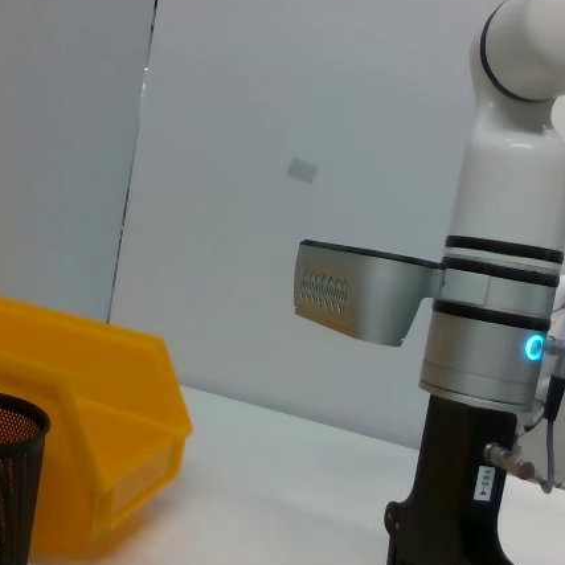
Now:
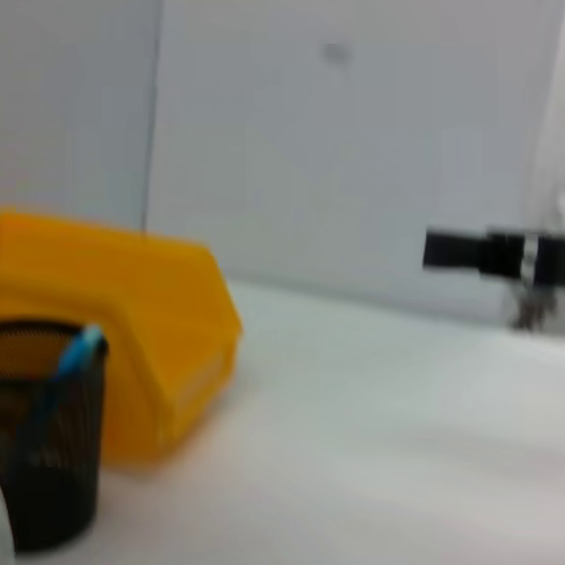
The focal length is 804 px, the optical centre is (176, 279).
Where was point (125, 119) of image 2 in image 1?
[99, 222]
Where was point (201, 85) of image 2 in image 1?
[176, 197]
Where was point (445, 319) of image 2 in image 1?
[399, 446]
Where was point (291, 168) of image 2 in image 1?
[257, 283]
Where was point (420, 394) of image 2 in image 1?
[367, 515]
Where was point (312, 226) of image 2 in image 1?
[274, 342]
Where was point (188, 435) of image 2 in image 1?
[126, 534]
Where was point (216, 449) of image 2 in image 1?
[153, 550]
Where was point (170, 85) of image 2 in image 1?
[146, 194]
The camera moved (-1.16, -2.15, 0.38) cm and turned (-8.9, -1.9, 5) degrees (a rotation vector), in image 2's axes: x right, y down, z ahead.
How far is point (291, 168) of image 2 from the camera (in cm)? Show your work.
Match in image 1: (257, 283)
Lens distortion: small
With the camera's turn undone = (257, 283) rotated by (8.9, 1.9, -5) degrees = (280, 149)
Disparity in y = 149 − 168 = -19 px
Pixels from centre = 149 − 279 = -130 px
Depth = (focal length × move down − pixels from centre × move ahead) / disparity = (804 × (-2.15) − (-130) × 0.38) / (-19) = (-1728.6 − (-49.4)) / (-19) = -1679.2 / (-19) = 88.4 cm
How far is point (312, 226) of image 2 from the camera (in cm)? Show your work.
Match in image 1: (274, 342)
Lens distortion: small
With the camera's turn undone = (274, 342) rotated by (8.9, 1.9, -5) degrees = (301, 207)
Disparity in y = 207 − 226 = -19 px
Pixels from centre = 207 − 279 = -72 px
Depth = (focal length × move down − pixels from centre × move ahead) / disparity = (804 × (-2.15) − (-72) × 0.38) / (-19) = (-1728.6 − (-27.36)) / (-19) = -1701.24 / (-19) = 89.5 cm
